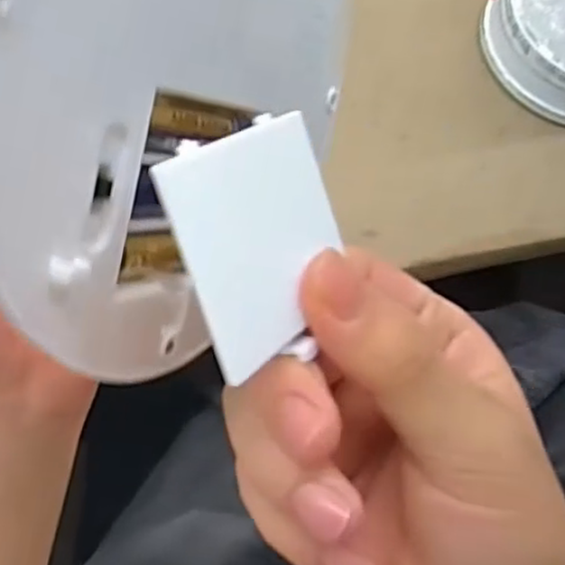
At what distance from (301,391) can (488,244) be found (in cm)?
35.8

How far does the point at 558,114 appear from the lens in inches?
20.22

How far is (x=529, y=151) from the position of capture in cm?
51.6

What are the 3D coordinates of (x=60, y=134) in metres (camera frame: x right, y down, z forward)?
(-0.040, -0.027, 0.127)

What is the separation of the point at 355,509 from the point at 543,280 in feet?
3.44

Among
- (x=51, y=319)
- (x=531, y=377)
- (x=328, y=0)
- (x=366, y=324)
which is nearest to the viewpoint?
(x=51, y=319)

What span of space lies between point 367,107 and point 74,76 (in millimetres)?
421

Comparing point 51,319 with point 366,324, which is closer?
point 51,319

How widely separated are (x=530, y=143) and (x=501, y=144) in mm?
20

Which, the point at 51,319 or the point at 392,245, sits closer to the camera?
the point at 51,319

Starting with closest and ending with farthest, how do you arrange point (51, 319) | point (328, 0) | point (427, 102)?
point (51, 319), point (328, 0), point (427, 102)

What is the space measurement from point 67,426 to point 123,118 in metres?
0.16

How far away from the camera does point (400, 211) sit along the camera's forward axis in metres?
0.49

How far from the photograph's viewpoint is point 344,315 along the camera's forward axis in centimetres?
16.4

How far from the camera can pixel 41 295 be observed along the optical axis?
135 millimetres

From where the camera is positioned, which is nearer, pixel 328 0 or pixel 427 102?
pixel 328 0

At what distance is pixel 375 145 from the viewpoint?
0.51m

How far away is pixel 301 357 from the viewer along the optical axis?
0.17m

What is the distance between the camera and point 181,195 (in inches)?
5.50

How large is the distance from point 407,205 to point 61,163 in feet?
1.26

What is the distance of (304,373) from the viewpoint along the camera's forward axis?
6.45 inches

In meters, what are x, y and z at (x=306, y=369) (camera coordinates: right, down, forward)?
(0.005, 0.019, 0.165)

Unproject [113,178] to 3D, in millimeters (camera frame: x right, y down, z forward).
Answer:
(-35, -22, 145)
